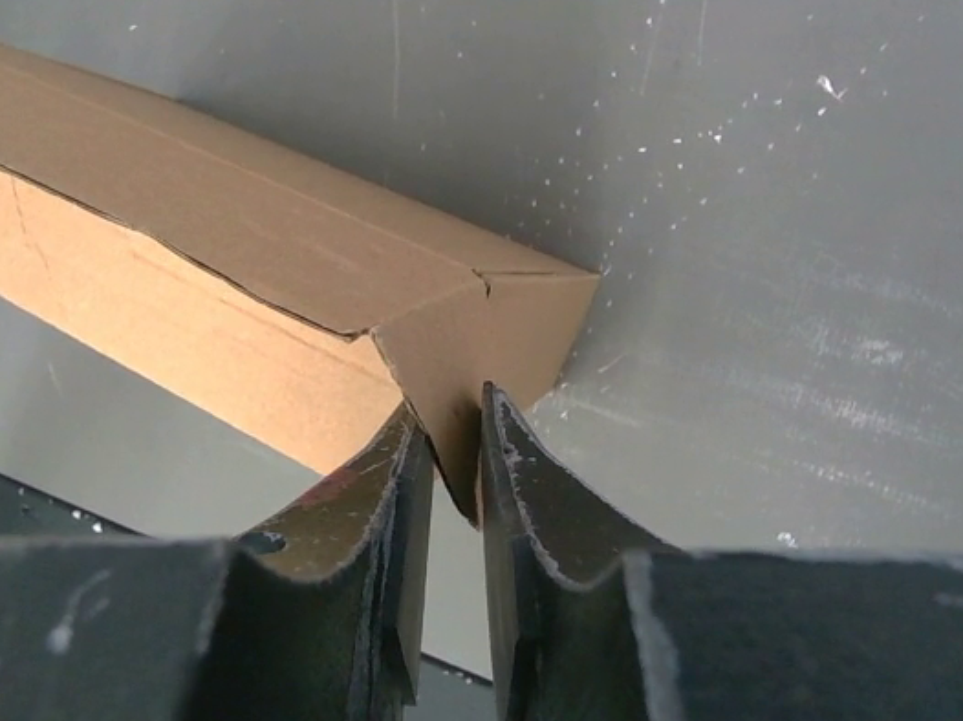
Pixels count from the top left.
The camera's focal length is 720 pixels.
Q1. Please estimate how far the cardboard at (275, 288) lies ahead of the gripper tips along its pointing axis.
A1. 18 mm

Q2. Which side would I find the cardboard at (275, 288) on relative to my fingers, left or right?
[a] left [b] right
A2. a

